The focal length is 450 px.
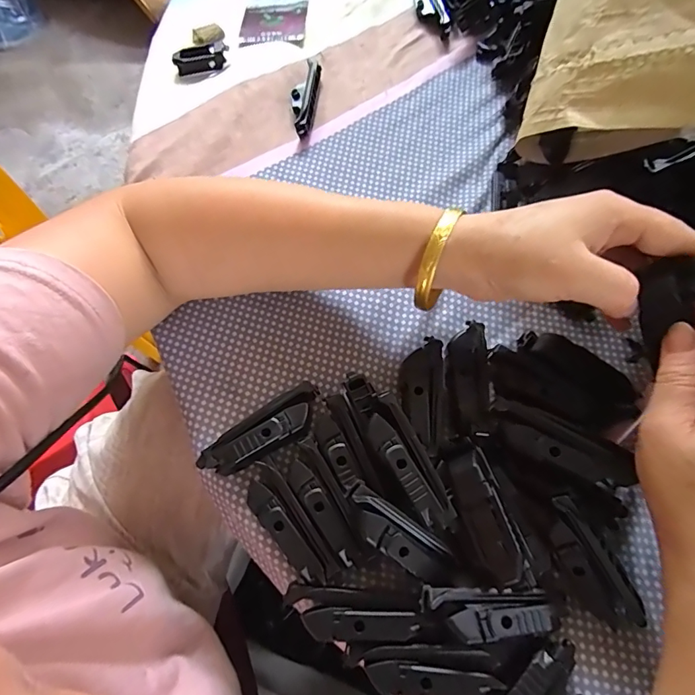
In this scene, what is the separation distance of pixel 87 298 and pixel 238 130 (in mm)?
210

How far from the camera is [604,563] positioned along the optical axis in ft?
0.749

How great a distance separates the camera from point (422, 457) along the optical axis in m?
0.238

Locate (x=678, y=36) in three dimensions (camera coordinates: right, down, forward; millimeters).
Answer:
(171, -161, 232)

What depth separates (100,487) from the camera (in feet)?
1.143

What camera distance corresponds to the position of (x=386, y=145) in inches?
14.73

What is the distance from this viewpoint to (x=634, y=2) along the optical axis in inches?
9.72

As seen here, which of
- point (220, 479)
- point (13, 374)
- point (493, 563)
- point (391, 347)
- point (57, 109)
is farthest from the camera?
point (57, 109)

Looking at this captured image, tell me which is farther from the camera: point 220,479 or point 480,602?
point 220,479

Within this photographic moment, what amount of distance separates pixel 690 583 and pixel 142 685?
276 mm

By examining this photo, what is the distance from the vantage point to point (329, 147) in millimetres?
371

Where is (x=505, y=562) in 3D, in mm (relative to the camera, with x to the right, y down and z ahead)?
(76, 104, 216)

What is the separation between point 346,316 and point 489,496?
0.147 meters

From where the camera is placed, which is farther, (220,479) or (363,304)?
(363,304)

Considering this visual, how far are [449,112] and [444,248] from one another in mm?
226

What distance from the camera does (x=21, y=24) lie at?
174.5 centimetres

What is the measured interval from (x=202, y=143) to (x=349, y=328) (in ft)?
0.647

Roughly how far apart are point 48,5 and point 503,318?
8.430 feet

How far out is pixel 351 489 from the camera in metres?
0.227

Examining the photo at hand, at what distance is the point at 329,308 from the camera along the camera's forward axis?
12.36 inches

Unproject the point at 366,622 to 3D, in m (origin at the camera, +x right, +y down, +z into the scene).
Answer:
(0.009, 0.138, 0.226)

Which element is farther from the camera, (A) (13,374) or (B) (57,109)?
(B) (57,109)

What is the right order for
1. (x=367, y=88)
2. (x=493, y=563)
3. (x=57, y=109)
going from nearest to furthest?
(x=493, y=563), (x=367, y=88), (x=57, y=109)
